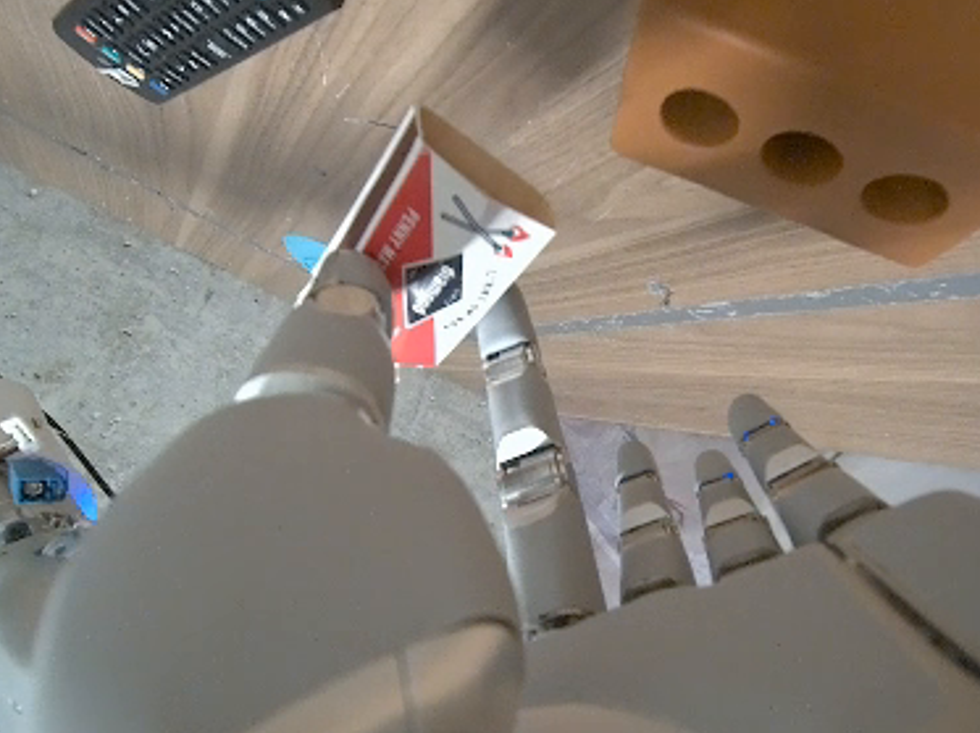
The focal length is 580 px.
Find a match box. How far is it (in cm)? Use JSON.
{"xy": [429, 235], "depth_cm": 12.1}
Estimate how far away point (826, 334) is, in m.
0.326
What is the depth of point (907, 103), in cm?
12.6
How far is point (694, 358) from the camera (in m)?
0.440
